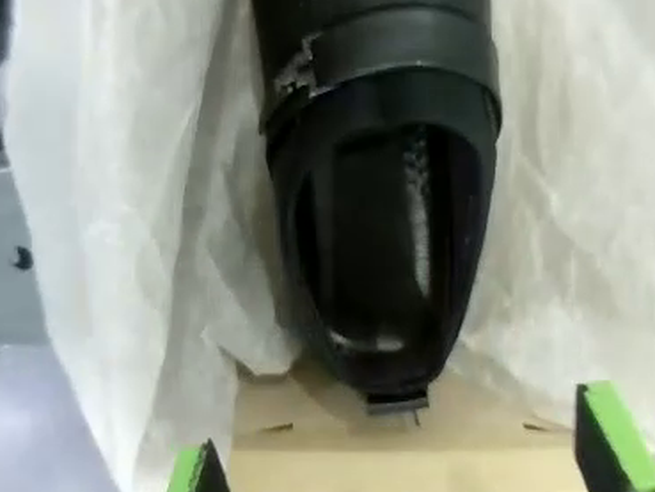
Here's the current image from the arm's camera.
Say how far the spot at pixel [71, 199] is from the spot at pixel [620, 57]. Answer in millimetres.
209 millimetres.
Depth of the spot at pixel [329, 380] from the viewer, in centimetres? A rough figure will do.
27 centimetres.
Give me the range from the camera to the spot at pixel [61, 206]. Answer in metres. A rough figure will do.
0.20 metres.
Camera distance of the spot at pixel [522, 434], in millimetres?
245 millimetres.
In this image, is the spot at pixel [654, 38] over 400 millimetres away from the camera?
No.
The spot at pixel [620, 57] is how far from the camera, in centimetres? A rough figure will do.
23 centimetres.
